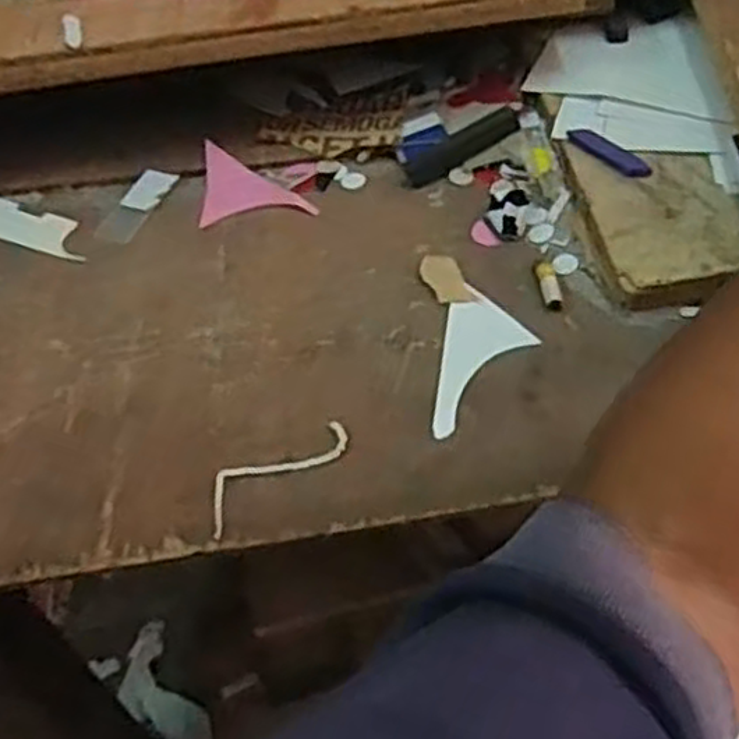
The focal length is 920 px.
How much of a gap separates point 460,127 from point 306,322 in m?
0.135

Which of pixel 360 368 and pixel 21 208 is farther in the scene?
pixel 21 208

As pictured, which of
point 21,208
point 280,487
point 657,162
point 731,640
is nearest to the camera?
point 731,640

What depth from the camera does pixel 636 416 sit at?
0.273 metres

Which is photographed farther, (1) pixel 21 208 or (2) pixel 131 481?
(1) pixel 21 208

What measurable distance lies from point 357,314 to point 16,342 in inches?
5.61

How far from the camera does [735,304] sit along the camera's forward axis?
0.276 meters

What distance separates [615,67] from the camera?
0.451 meters

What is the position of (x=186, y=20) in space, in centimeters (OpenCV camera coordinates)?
(-8.3, -16.4, 43.9)

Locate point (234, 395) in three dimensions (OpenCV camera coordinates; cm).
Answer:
(-5.1, 0.9, 38.5)

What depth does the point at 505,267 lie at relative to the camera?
40.2 centimetres

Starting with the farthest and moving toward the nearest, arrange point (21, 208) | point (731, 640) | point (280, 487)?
point (21, 208) → point (280, 487) → point (731, 640)

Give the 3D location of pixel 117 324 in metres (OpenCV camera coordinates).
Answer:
(-0.104, -0.021, 0.418)

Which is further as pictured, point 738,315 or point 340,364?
point 340,364

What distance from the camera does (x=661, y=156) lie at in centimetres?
40.5

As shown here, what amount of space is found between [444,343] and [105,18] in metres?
0.226

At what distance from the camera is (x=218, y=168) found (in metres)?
0.469

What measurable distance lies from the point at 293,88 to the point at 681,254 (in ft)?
0.789

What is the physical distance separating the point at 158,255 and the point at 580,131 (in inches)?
8.03

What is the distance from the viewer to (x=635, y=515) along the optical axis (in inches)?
10.15

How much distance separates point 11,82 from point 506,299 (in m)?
0.246

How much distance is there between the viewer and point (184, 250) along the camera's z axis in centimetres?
44.0

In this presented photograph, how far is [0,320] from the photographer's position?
1.413 ft
